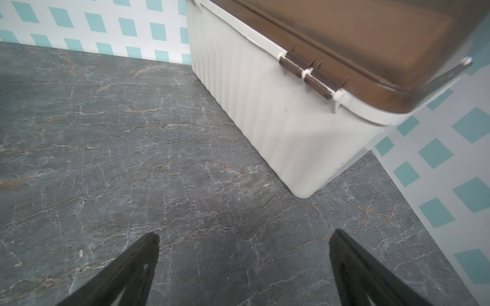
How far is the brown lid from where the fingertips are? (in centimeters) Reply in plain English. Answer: From the end effector fingertips to the brown lid it is 13.8 cm.
